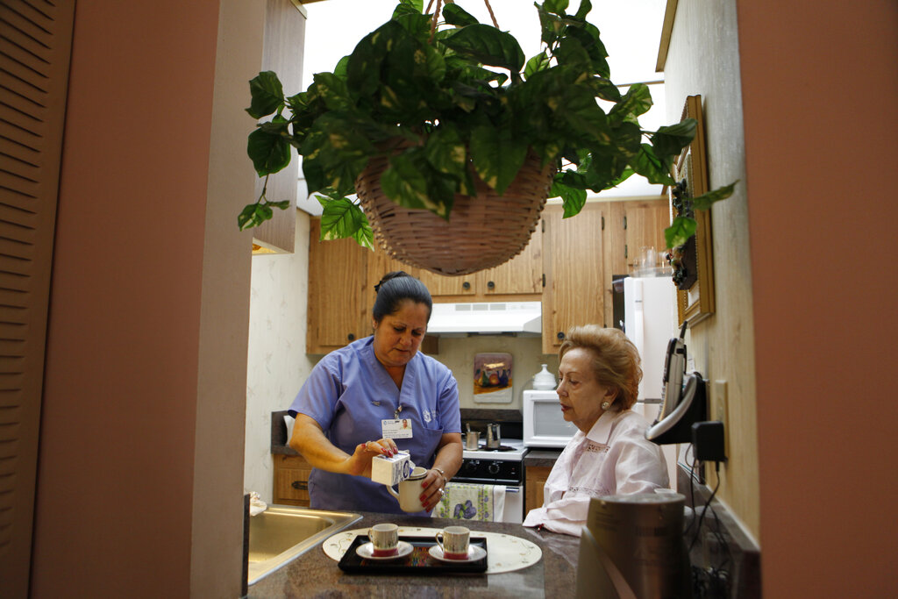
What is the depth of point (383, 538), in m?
1.236
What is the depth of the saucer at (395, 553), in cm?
124.7
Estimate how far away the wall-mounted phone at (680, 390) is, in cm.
106.4
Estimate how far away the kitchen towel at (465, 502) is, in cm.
321.3
